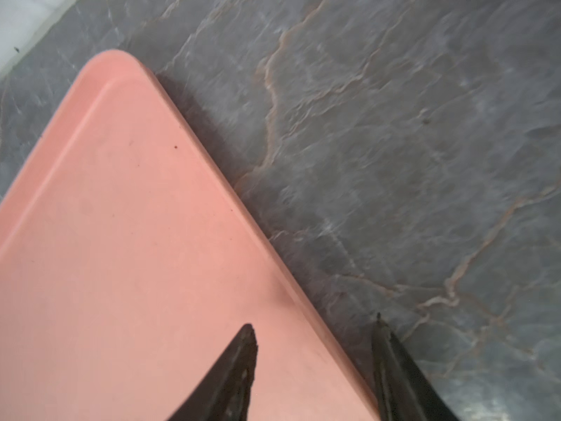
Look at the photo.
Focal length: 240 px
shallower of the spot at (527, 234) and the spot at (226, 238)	The spot at (527, 234)
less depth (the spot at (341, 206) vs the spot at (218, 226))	The spot at (341, 206)
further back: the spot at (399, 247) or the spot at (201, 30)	The spot at (201, 30)
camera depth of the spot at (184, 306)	5 in
